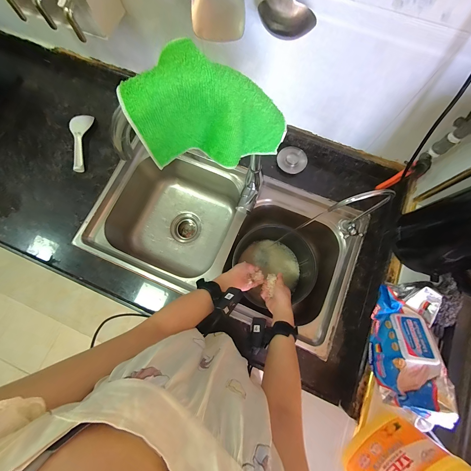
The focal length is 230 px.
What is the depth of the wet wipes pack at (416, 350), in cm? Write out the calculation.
Edges: (381, 284), (437, 426)
True span ≈ 30.9 cm
Span in pixels = √((437 - 381)² + (426 - 284)²) = 153 px
Distance from the camera = focal length · true span / span in pixels = 230 · 30.9 / 153 = 46.5 cm
